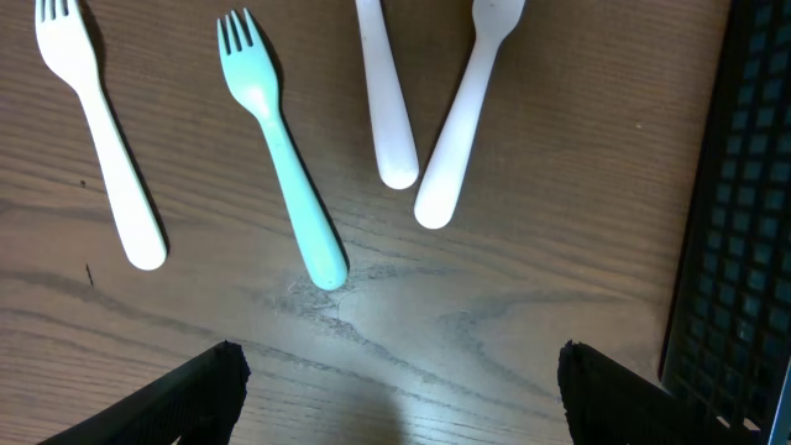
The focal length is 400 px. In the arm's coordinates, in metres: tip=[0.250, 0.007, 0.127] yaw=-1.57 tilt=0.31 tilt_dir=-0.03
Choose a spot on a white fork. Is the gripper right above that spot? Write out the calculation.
White fork: at (62, 35)
Spot straight below the gripper: (394, 246)
Offset right in the image ~ -0.173 m
Offset up in the image ~ 0.112 m
Image right, in the arm's axes = (cos(yaw), sin(yaw)) = (cos(-1.57), sin(-1.57)) = (0.001, -1.000)
Image up, in the arm's axes = (-sin(yaw), cos(yaw)) = (1.000, 0.001)
Move = offset right * image right + offset up * image up = -0.173 * (0.001, -1.000) + 0.112 * (1.000, 0.001) = (0.112, 0.173) m
Target = tip + move = (0.250, 0.007) + (0.112, 0.173) = (0.362, 0.180) m
Distance to move = sqrt(0.112**2 + 0.173**2) = 0.206 m
Lined up (within 0.02 m)? 0.206 >= 0.02, so no
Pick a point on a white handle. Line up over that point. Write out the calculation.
White handle: at (393, 142)
Spot straight below the gripper: (394, 246)
Offset right in the image ~ -0.001 m
Offset up in the image ~ 0.059 m
Image right, in the arm's axes = (cos(yaw), sin(yaw)) = (cos(-1.57), sin(-1.57)) = (0.001, -1.000)
Image up, in the arm's axes = (-sin(yaw), cos(yaw)) = (1.000, 0.001)
Move = offset right * image right + offset up * image up = -0.001 * (0.001, -1.000) + 0.059 * (1.000, 0.001) = (0.059, 0.001) m
Target = tip + move = (0.250, 0.007) + (0.059, 0.001) = (0.309, 0.008) m
Distance to move = sqrt(0.059**2 + 0.001**2) = 0.059 m
Lined up before moving (within 0.02 m)? 0.059 >= 0.02, so no
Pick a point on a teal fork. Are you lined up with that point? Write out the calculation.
Teal fork: at (249, 69)
Spot straight below the gripper: (394, 246)
Offset right in the image ~ -0.076 m
Offset up in the image ~ 0.095 m
Image right, in the arm's axes = (cos(yaw), sin(yaw)) = (cos(-1.57), sin(-1.57)) = (0.001, -1.000)
Image up, in the arm's axes = (-sin(yaw), cos(yaw)) = (1.000, 0.001)
Move = offset right * image right + offset up * image up = -0.076 * (0.001, -1.000) + 0.095 * (1.000, 0.001) = (0.095, 0.076) m
Target = tip + move = (0.250, 0.007) + (0.095, 0.076) = (0.345, 0.083) m
Distance to move = sqrt(0.095**2 + 0.076**2) = 0.122 m
Lined up (within 0.02 m)? 0.122 >= 0.02, so no
